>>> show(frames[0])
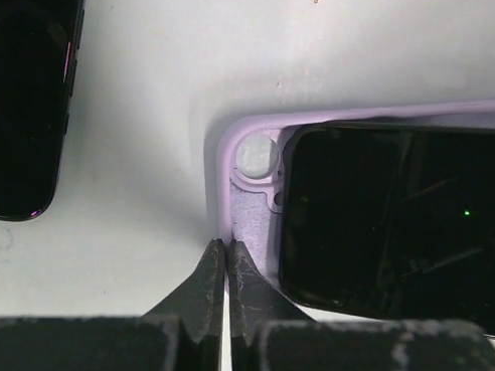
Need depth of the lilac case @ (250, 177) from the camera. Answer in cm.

14.4 cm.

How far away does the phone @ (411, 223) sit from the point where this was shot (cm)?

13.1 cm.

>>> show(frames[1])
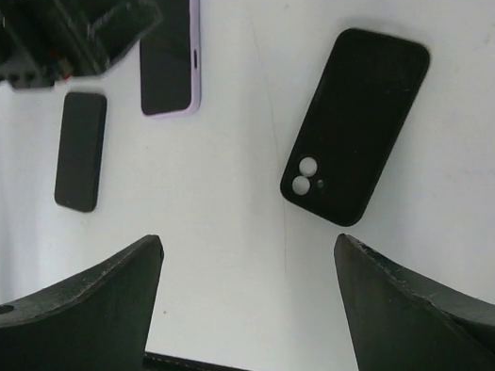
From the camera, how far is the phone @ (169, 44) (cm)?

38.5 cm.

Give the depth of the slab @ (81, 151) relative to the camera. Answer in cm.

45.7 cm.

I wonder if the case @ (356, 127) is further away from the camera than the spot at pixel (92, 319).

Yes.

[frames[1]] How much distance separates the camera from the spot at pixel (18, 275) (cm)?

54.0 cm.

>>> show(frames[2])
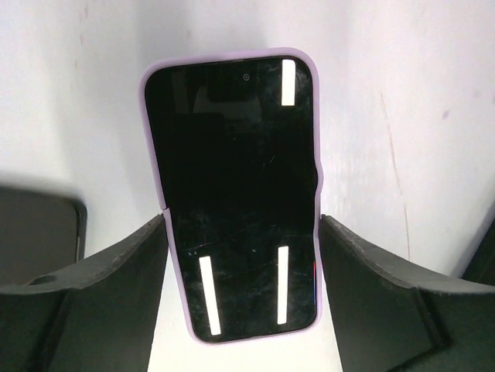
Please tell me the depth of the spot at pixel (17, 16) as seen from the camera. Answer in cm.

17.7 cm.

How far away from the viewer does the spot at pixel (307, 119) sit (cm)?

12.7 cm.

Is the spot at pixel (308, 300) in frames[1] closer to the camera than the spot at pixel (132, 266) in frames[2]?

No.

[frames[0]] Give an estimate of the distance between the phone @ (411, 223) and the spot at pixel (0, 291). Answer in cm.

14.5 cm.

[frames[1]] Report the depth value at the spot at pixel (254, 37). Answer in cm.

35.0 cm.

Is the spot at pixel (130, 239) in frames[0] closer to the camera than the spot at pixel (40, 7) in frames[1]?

Yes.

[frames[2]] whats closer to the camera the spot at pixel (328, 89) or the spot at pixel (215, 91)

The spot at pixel (215, 91).

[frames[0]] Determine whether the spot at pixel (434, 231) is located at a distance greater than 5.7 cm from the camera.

Yes.

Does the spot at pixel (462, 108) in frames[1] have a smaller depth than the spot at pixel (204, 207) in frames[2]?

No.

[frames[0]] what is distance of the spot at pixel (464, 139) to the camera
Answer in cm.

12.4 cm.

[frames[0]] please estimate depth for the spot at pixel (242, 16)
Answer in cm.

12.9 cm.

